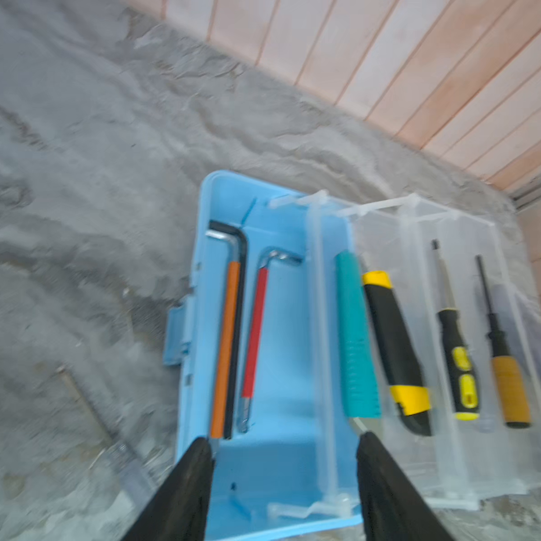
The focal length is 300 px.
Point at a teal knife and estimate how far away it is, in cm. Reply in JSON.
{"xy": [355, 337], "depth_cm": 25.9}
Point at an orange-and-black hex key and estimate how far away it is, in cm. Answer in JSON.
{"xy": [227, 328], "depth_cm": 29.6}
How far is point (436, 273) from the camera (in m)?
0.294
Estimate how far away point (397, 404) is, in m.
0.260
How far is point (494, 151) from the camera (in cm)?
60.6
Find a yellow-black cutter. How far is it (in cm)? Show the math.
Pixel: (392, 346)
Edge pixels: (381, 359), (414, 349)
Apparent span = √((414 − 381)² + (359 − 349)²) = 34 px
Physical span ≈ 3.1 cm
Distance = focal length × physical span ÷ apparent span = 300 × 3.1 ÷ 34 = 27.4 cm
